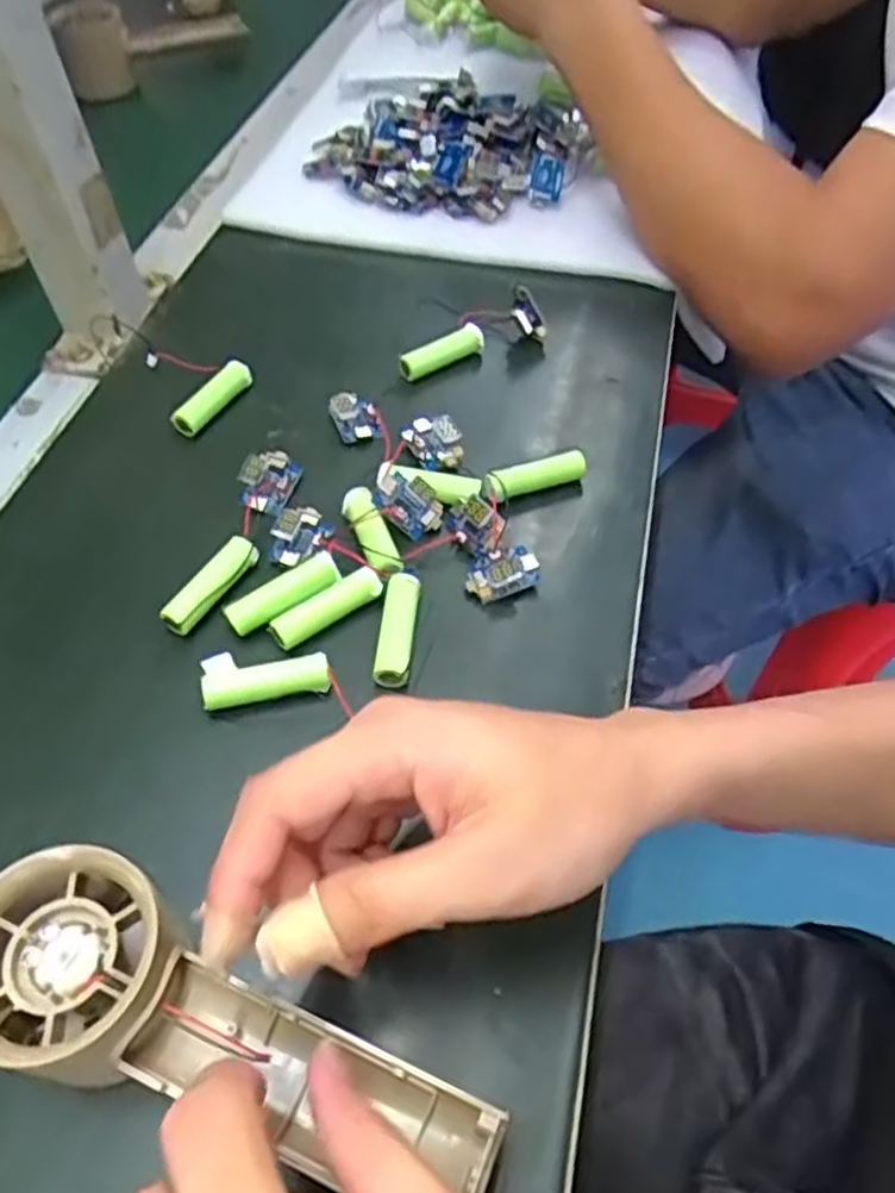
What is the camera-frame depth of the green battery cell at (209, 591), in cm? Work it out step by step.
Edge pixels: (252, 543), (169, 627)
Real span parallel to the image plane: about 5.2 cm
Span in pixels = sqrt((252 - 169)^2 + (627 - 543)^2) = 118 px
Focal length: about 830 px
Distance from the camera = focal length * real span / span in pixels = 830 * 5.2 / 118 = 36.6 cm
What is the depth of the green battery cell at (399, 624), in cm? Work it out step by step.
Edge pixels: (405, 572), (388, 689)
Real span parallel to the image plane: about 5.0 cm
Span in pixels = sqrt((405 - 388)^2 + (689 - 572)^2) = 118 px
Distance from the camera = focal length * real span / span in pixels = 830 * 5.0 / 118 = 35.2 cm
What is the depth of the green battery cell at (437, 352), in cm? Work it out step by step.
Edge pixels: (400, 369), (484, 336)
Real span parallel to the image plane: about 5.0 cm
Span in pixels = sqrt((484 - 400)^2 + (369 - 336)^2) = 90 px
Distance from the camera = focal length * real span / span in pixels = 830 * 5.0 / 90 = 46.1 cm
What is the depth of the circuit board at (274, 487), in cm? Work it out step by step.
Edge pixels: (284, 452), (252, 511)
Real span parallel to the image plane: about 3.3 cm
Span in pixels = sqrt((284 - 252)^2 + (511 - 452)^2) = 67 px
Distance from the camera = focal length * real span / span in pixels = 830 * 3.3 / 67 = 40.9 cm
